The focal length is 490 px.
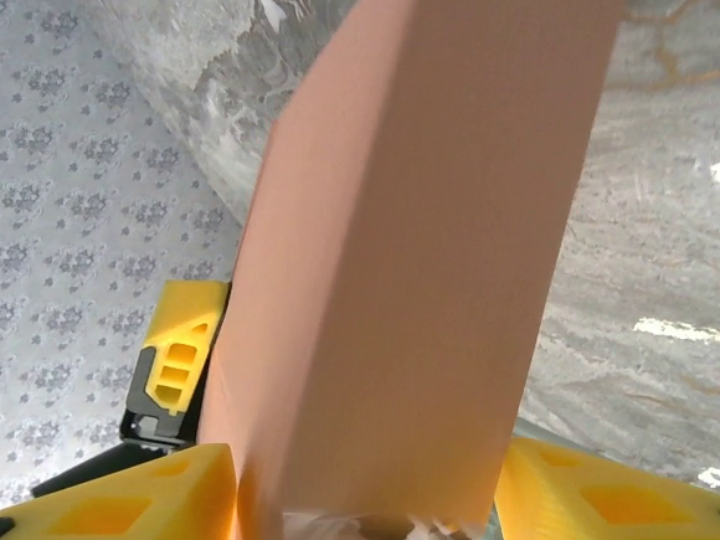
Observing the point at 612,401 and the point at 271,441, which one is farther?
the point at 612,401

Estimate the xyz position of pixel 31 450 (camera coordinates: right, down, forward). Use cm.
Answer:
(-48.1, 26.4, 69.6)

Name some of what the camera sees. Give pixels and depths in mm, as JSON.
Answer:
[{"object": "paper box", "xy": [420, 255], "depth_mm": 77}]

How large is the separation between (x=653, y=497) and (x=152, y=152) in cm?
79.0

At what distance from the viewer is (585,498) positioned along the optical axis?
0.223ft

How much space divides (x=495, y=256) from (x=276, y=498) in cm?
5.2

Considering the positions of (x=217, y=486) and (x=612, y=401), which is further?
(x=612, y=401)

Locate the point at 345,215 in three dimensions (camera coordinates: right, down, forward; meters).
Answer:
(-0.002, -0.009, 0.077)

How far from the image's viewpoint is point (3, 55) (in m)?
0.68

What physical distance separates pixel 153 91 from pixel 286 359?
640mm

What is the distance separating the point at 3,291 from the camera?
2.237 feet

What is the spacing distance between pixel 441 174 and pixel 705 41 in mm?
74

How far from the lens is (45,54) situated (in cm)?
69.2

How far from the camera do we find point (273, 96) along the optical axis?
31.2 centimetres

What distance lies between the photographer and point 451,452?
79 millimetres

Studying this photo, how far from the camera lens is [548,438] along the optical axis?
31.0 cm

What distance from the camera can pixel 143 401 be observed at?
0.687ft

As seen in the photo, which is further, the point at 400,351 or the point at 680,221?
the point at 680,221
